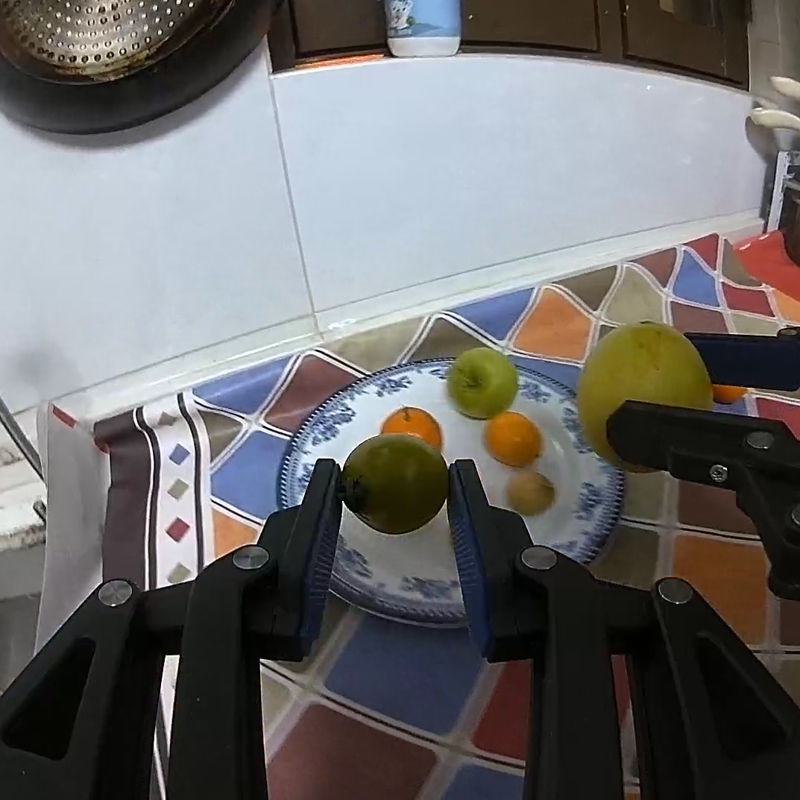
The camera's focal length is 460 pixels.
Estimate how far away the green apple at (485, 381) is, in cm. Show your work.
Real size ≈ 5.0 cm
Opposite edges: (448, 394), (517, 371)
Size in the image = √((517 − 448)² + (394 − 371)²) = 73 px
Distance from the camera = focal length × real size ÷ size in the image = 460 × 5.0 ÷ 73 = 31.5 cm
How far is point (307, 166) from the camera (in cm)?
29.9
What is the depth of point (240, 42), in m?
0.221
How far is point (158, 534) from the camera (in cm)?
26.0
